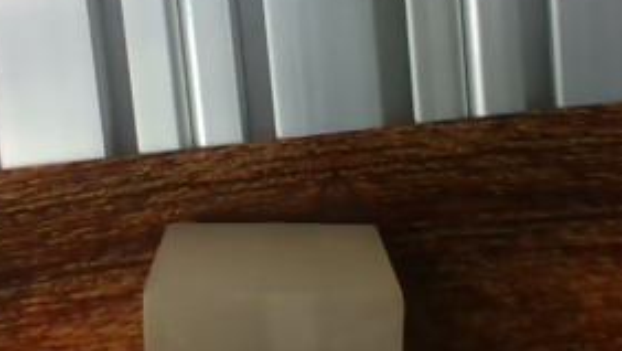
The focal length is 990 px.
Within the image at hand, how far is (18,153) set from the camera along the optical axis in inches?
11.22

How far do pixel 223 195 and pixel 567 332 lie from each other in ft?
0.348

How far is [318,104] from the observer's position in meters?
0.282

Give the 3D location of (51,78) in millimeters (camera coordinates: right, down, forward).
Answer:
(-74, -28, 281)

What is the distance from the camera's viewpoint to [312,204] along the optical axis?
285 mm

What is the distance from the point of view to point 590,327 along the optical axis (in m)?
0.291

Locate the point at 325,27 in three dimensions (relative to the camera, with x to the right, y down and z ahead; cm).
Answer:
(0.4, -4.2, 27.8)

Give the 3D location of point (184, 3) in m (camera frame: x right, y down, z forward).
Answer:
(-0.036, -0.048, 0.277)

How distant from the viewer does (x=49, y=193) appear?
0.933 ft

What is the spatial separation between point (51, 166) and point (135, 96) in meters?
0.031

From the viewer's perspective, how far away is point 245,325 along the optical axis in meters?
0.198

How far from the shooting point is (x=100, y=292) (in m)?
0.290

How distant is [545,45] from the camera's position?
279 mm

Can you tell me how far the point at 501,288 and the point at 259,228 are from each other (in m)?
0.072

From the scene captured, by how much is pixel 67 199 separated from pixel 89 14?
0.175 ft

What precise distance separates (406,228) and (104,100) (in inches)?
3.69

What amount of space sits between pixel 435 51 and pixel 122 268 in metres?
0.109

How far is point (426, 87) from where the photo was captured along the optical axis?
28.1 cm
